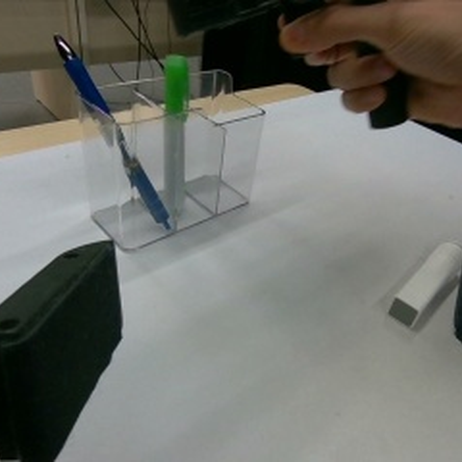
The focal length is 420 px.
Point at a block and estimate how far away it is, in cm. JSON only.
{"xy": [424, 283], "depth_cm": 29.0}
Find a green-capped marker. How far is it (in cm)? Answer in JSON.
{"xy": [176, 124], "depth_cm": 27.0}
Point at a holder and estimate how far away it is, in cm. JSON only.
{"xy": [176, 181], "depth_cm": 29.9}
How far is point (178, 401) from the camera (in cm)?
21.9
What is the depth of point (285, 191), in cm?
40.5
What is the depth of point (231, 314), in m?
0.272
